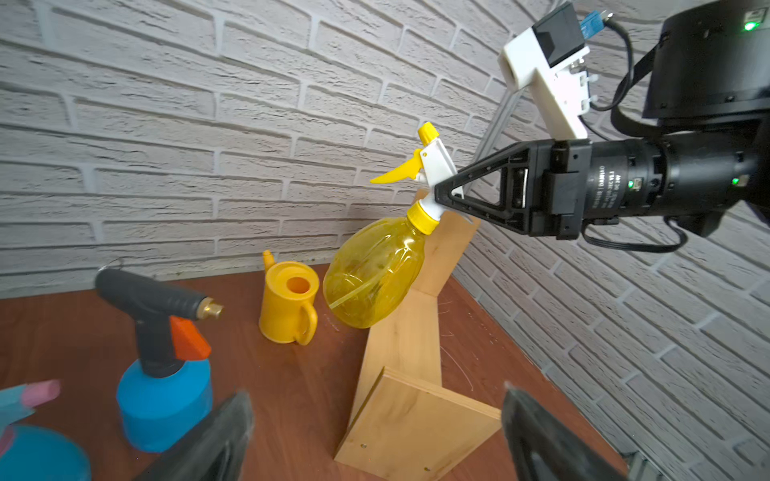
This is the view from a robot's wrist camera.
> Would a sideways shift to the camera's right take the gripper toward or away from the blue pressure sprayer?
Away from.
> If you were moving the blue pressure sprayer instead, would you move it left or right, as the camera sees it, to put it dead centre?
Right.
